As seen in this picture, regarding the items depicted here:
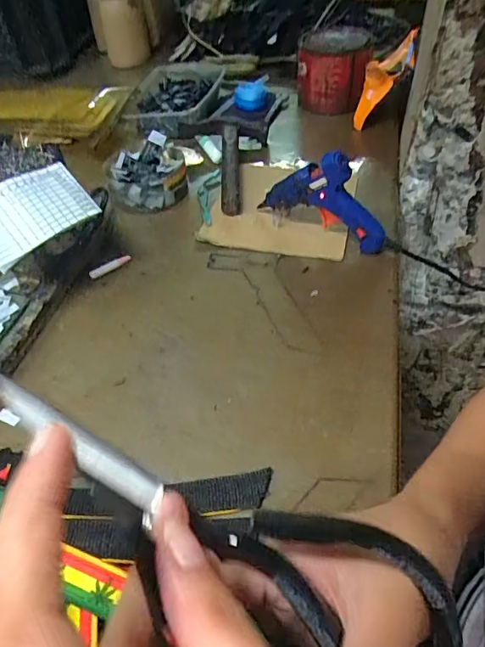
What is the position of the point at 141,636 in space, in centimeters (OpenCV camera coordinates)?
(-2.6, 8.0, 12.4)

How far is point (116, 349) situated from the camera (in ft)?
1.415

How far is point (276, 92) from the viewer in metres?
0.777

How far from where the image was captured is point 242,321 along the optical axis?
0.444 metres

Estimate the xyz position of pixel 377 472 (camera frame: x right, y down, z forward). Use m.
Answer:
(0.096, 0.106, 0.341)

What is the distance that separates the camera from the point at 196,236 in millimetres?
524

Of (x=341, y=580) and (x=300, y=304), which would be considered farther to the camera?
(x=300, y=304)

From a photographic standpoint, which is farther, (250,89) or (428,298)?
(250,89)

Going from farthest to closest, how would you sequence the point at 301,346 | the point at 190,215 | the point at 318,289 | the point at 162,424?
1. the point at 190,215
2. the point at 318,289
3. the point at 301,346
4. the point at 162,424

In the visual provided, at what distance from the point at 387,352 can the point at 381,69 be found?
430mm

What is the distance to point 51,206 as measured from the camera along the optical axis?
422 millimetres

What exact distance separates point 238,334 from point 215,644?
325 mm

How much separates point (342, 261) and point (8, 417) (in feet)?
1.119

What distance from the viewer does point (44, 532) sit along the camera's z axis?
0.096m

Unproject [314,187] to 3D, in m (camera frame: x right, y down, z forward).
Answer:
(0.072, -0.134, 0.473)

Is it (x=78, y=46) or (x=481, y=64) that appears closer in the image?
(x=481, y=64)

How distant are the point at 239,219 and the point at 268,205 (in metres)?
0.036

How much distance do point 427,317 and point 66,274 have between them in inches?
17.03

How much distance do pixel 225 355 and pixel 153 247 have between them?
0.179m

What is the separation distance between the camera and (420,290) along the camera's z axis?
0.595 m

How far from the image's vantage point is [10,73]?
927 mm

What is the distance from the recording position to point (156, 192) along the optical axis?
56.6 centimetres

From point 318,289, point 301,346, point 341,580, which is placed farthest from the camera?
point 318,289
